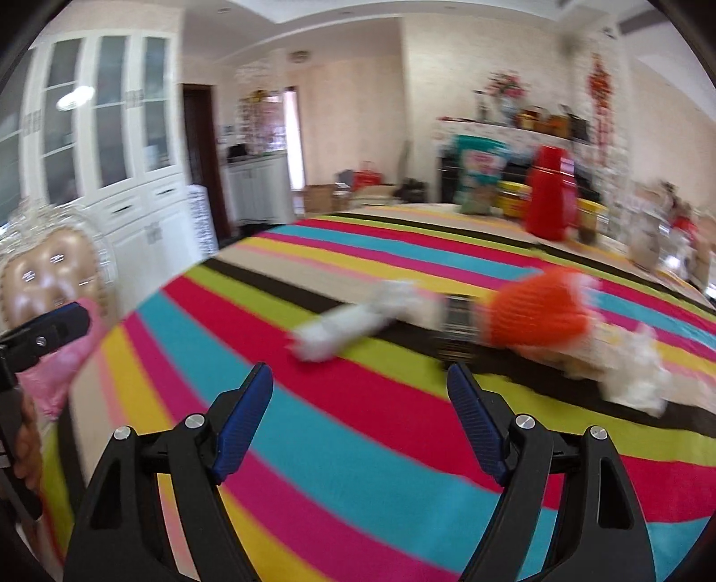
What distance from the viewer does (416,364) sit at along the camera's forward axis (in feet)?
0.86

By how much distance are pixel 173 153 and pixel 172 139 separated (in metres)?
0.11

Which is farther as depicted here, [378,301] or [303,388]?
[378,301]

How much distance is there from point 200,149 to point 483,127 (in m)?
3.10

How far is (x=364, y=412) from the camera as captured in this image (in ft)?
0.70

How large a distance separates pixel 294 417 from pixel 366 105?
166.50 inches

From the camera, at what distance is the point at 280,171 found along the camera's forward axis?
9.708 feet

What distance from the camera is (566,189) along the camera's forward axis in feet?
1.60

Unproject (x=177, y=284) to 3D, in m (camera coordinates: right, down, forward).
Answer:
(-0.353, -0.021, 0.451)

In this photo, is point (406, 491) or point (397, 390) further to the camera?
point (397, 390)

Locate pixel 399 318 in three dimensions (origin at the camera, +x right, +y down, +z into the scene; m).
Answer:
(0.047, 0.028, 0.328)

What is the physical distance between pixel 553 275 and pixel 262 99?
377.7cm

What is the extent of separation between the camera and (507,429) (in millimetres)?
67

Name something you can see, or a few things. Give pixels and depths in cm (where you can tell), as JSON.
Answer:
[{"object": "tissue", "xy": [354, 320], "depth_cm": 29.3}, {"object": "orange net", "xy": [535, 311]}, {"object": "wrapper", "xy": [457, 327], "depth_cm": 24.6}]

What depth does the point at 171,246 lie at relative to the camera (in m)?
1.61

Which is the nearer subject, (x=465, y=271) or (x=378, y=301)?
(x=378, y=301)

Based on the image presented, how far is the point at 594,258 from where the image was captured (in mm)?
454

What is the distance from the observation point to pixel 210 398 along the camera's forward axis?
22.5 cm
